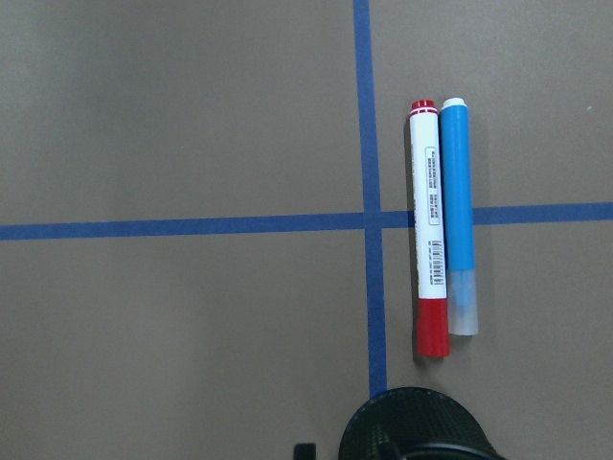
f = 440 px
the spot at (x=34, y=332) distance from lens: 29 cm
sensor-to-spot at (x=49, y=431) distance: 28 cm
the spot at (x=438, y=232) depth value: 24 cm
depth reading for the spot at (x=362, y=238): 26 cm
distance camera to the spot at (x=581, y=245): 25 cm
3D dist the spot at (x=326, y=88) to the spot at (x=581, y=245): 17 cm
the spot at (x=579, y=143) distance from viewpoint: 25 cm
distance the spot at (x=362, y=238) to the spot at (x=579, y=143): 14 cm
